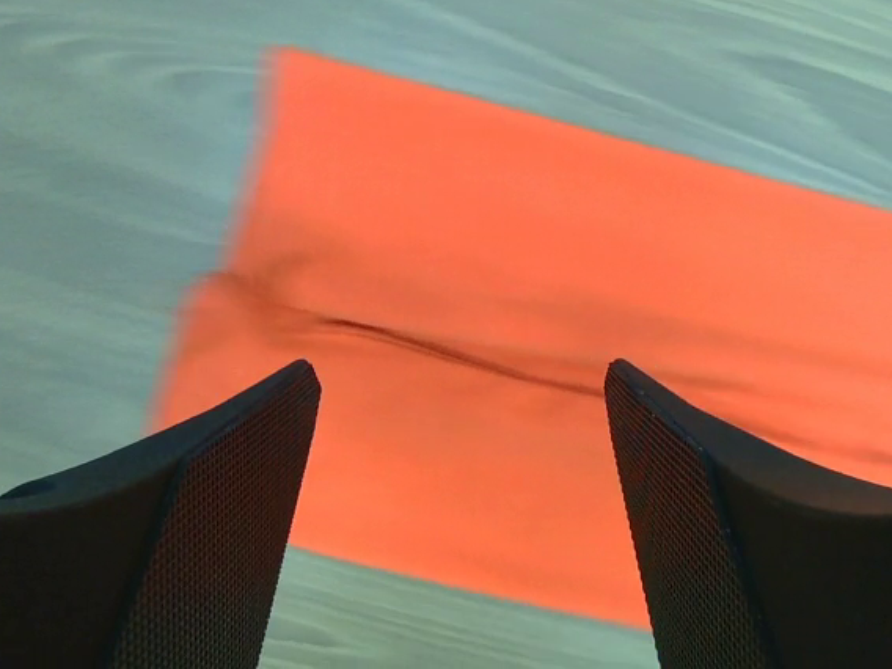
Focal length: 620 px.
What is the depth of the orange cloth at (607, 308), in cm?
26.8
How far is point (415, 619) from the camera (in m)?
0.271
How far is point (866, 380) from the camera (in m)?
0.264
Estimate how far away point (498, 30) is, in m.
0.242
